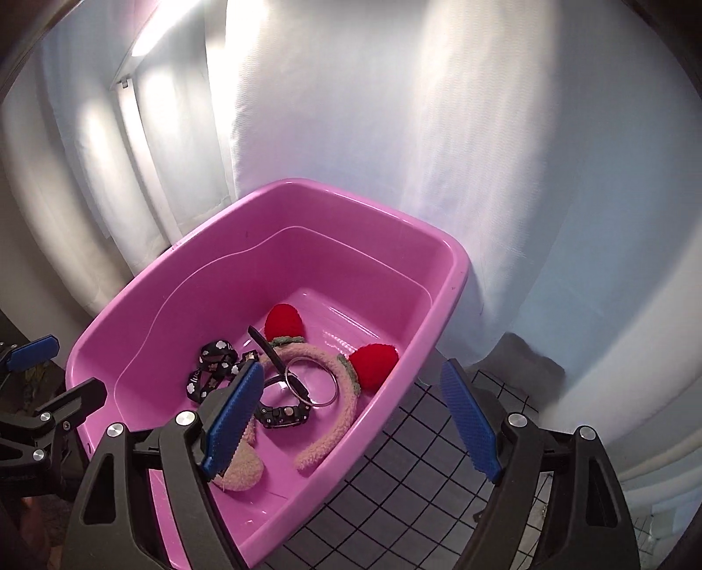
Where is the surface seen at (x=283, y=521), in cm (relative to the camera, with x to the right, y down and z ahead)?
(-3.6, 11.6, 10.1)

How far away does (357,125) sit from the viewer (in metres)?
0.254

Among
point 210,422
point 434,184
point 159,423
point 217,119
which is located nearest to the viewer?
point 210,422

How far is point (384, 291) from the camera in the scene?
325 millimetres

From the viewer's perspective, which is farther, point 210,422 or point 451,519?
point 451,519

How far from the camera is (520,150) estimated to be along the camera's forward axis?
0.387 ft

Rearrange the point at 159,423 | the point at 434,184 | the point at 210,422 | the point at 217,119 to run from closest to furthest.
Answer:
the point at 210,422 < the point at 434,184 < the point at 159,423 < the point at 217,119

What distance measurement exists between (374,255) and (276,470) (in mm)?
278

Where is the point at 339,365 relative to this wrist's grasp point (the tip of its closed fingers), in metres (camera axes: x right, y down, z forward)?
(-0.018, 0.044, 0.189)

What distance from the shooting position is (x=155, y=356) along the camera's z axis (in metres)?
0.243

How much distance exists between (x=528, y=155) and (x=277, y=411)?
30.5cm

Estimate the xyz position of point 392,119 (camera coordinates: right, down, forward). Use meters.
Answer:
(0.040, -0.182, 0.229)

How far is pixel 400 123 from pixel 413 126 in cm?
2.1

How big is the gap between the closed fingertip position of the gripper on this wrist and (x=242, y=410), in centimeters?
6.0

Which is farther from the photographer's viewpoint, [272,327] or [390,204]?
[272,327]

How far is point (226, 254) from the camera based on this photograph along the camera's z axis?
0.934 ft

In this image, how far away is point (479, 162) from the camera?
15.7cm

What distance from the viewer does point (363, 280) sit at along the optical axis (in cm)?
33.6

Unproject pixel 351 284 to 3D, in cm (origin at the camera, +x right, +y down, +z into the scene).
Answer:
(-0.3, -1.8, 35.6)

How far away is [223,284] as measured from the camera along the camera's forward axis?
300 mm

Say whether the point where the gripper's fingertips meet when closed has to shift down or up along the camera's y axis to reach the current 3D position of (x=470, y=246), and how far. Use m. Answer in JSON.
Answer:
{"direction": "up", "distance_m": 0.081}

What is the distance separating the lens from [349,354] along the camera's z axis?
338 millimetres

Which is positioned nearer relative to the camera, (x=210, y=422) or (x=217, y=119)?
(x=210, y=422)

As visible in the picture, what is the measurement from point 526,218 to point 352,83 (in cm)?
21.9

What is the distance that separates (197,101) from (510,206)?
495mm

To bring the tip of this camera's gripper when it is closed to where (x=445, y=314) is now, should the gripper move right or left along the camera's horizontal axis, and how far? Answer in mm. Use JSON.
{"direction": "right", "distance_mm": 65}

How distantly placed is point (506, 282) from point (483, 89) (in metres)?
0.145
